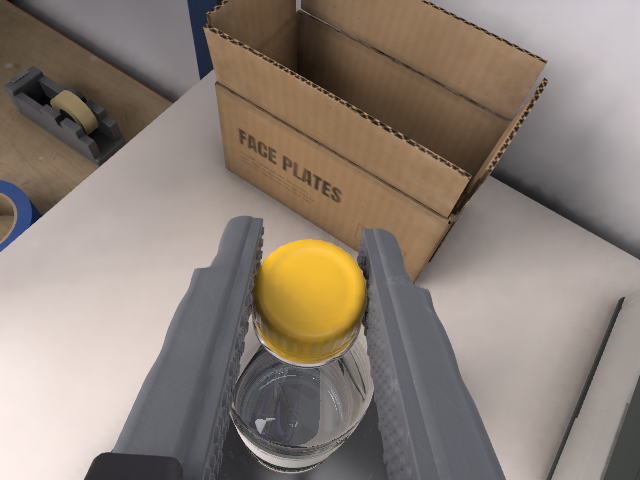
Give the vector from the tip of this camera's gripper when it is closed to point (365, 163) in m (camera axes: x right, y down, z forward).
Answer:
(0.032, -0.050, 0.152)

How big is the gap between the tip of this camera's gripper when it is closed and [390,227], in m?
0.198

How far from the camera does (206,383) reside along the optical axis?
0.091 metres

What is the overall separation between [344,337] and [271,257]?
29 mm

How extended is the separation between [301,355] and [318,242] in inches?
1.23

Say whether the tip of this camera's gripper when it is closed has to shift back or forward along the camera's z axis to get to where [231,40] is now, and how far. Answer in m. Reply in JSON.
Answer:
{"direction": "forward", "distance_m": 0.135}

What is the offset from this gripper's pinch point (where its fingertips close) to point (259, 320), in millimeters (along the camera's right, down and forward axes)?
(-13, 20, -31)

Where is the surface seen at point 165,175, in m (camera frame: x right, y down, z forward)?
(-0.133, -0.055, 0.436)

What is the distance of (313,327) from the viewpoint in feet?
0.426

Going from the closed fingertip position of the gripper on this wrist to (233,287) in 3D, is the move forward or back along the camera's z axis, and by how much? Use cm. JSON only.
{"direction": "back", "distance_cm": 4.6}

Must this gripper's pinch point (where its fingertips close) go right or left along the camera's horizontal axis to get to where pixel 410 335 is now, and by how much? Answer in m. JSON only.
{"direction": "right", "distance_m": 0.023}

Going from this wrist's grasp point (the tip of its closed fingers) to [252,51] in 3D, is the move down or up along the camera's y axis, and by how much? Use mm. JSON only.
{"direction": "up", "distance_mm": 113}

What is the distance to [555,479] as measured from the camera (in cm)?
32.9

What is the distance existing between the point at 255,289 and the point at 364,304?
0.096 ft

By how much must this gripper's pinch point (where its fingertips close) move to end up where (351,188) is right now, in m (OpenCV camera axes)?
(0.025, -0.037, 0.183)

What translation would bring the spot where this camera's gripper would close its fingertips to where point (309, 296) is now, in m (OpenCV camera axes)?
(0.000, 0.013, -0.035)

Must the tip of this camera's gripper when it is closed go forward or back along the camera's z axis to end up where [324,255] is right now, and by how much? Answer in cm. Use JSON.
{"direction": "back", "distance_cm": 2.8}

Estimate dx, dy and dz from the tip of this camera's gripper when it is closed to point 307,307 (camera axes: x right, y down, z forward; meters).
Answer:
(0.000, 0.016, -0.036)

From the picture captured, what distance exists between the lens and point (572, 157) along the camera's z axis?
41.8 cm

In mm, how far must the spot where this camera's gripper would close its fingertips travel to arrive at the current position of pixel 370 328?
45
